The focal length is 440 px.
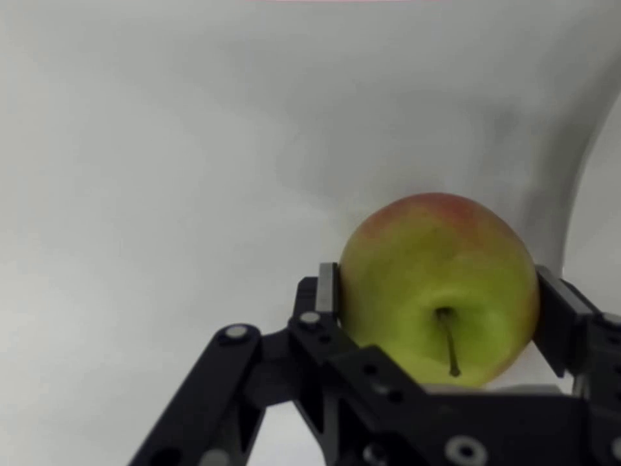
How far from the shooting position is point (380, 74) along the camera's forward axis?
16.7 cm

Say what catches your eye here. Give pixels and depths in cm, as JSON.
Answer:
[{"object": "stem", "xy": [450, 343], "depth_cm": 13.6}, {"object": "red-and-green apple", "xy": [436, 259], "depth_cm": 13.3}, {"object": "dinner plate", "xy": [613, 227], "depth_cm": 17.6}]

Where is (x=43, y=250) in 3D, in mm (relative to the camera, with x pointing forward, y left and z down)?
(189, 108, 7)

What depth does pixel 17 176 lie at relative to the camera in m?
0.179

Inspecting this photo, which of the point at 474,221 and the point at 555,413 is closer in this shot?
the point at 555,413

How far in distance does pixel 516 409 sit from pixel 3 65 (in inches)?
7.63

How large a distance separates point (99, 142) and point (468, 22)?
146 mm

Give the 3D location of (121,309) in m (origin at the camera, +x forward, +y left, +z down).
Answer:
(0.198, 0.081, 0.033)

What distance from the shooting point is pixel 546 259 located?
193mm

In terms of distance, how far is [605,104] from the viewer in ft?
0.556

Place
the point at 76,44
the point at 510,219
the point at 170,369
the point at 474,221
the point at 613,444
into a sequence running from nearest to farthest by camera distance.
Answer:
the point at 613,444 < the point at 474,221 < the point at 76,44 < the point at 510,219 < the point at 170,369

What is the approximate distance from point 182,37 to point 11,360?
0.519 ft

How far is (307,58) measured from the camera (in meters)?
0.166

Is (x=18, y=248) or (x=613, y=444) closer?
(x=613, y=444)

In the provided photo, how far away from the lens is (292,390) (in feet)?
0.396

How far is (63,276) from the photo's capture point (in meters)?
0.193

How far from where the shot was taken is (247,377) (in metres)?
0.105

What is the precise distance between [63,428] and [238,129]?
164 millimetres
